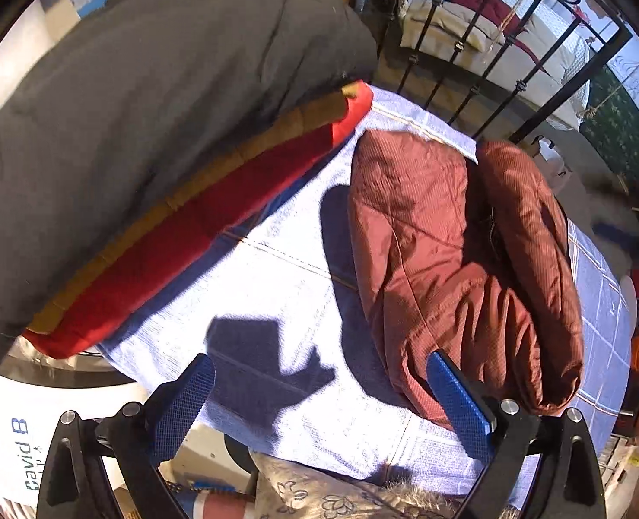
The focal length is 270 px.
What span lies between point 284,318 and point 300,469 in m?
0.208

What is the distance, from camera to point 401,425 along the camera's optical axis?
0.300m

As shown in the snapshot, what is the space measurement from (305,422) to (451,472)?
259mm

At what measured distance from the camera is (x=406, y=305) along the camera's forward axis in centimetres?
23.4

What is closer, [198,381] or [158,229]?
[198,381]

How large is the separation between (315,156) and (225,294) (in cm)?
20.8

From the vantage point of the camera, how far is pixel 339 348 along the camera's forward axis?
0.324 meters

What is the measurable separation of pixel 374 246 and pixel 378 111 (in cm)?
29.9

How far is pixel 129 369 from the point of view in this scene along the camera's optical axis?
28.7 centimetres

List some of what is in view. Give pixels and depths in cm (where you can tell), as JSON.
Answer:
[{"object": "blue checked bedspread", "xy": [279, 289], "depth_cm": 33.8}, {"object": "maroon jacket", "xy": [465, 263]}]

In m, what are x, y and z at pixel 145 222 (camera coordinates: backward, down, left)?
(-0.189, -0.034, 0.147)

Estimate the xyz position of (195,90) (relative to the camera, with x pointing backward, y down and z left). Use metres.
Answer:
(-0.104, -0.088, 0.063)

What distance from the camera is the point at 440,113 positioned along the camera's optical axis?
3.665 ft

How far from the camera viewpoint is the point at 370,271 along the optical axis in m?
0.260

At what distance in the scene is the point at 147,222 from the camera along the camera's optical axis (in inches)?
7.52

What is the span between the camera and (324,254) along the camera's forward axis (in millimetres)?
354

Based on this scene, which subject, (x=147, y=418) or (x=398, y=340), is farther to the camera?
(x=398, y=340)

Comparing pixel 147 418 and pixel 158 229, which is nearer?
pixel 147 418
